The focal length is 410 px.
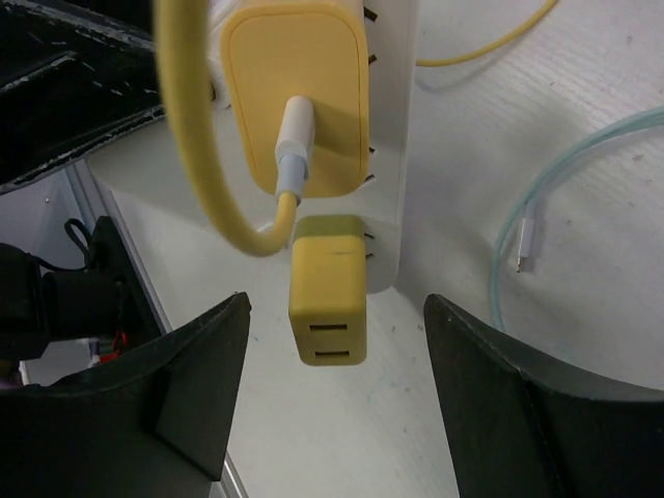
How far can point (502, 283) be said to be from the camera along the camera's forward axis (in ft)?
0.571

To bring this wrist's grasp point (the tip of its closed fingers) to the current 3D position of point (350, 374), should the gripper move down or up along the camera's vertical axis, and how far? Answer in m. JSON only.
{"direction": "down", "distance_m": 0.048}

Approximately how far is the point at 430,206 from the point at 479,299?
1.95 inches

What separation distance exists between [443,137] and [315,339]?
11.8 cm

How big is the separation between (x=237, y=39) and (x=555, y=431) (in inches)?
3.61

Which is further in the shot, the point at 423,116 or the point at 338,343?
the point at 423,116

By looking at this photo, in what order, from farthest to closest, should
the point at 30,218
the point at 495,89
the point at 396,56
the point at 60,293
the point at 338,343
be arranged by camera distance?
the point at 30,218 → the point at 60,293 → the point at 495,89 → the point at 338,343 → the point at 396,56

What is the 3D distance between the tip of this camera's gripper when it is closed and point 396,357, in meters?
0.074

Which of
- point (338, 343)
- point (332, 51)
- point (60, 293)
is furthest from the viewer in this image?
point (60, 293)

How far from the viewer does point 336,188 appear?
0.359 ft

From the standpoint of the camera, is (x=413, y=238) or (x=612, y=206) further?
(x=413, y=238)

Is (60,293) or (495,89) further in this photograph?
(60,293)

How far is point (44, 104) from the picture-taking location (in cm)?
11.8

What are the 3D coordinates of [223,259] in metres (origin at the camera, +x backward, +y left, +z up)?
(-0.306, 0.088, -0.003)

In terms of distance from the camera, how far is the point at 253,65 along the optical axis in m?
0.088

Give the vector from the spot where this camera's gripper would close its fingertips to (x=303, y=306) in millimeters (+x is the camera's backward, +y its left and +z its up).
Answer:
(28, 10, 3)

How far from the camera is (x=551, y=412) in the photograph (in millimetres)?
61

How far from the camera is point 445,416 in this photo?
12.3 centimetres

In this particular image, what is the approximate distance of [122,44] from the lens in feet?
0.352

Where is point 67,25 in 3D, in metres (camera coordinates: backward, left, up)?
(-0.104, 0.070, 0.059)

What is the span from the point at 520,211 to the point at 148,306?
0.330 m

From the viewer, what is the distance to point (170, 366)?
0.276ft

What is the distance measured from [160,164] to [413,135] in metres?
0.122

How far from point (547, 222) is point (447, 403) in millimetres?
88

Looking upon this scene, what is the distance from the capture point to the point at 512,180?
172mm

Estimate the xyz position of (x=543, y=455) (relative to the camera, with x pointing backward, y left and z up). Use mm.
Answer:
(-64, -32, -32)

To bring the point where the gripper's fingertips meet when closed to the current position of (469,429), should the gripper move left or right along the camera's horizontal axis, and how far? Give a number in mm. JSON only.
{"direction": "right", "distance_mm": 34}
